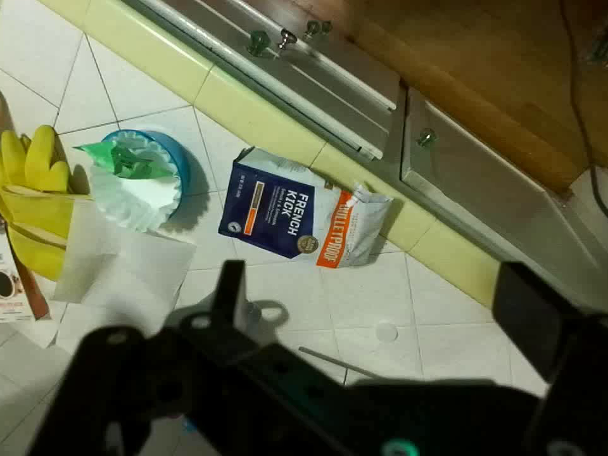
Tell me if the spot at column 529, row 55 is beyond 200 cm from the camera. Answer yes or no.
No.
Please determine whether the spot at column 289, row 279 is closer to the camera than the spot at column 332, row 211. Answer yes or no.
No.
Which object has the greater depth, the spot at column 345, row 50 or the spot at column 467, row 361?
spot at column 345, row 50
